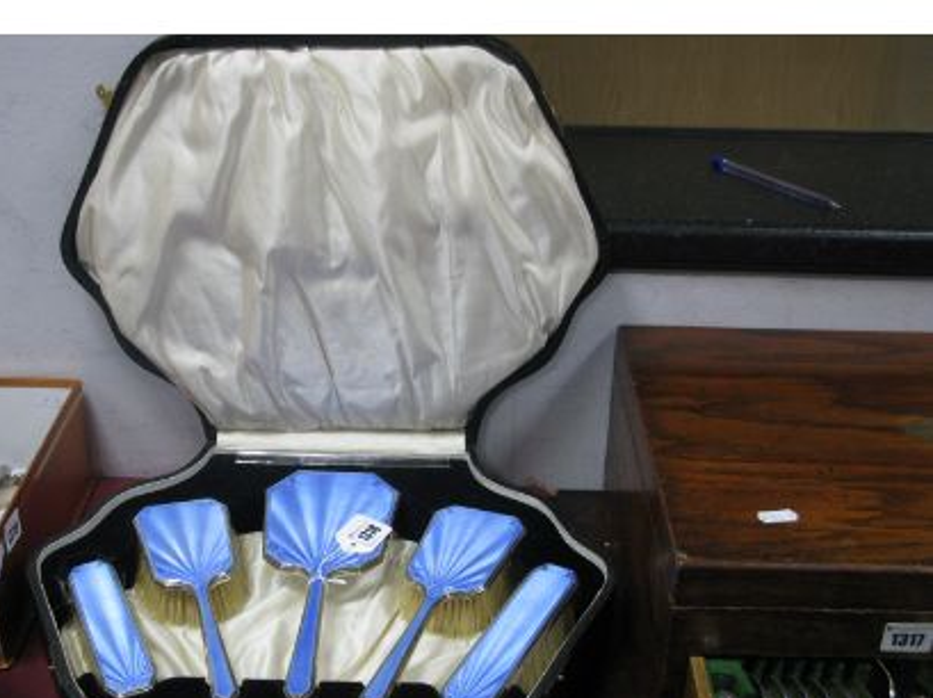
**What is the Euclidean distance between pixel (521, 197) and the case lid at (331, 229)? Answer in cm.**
17.1 centimeters.

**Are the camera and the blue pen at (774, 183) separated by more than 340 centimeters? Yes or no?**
No.

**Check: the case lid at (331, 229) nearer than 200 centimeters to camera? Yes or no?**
Yes.

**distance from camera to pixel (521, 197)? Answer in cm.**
158.4 centimeters.

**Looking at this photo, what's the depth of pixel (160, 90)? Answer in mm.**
1562 millimeters.

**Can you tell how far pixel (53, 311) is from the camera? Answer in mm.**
1753 millimeters.

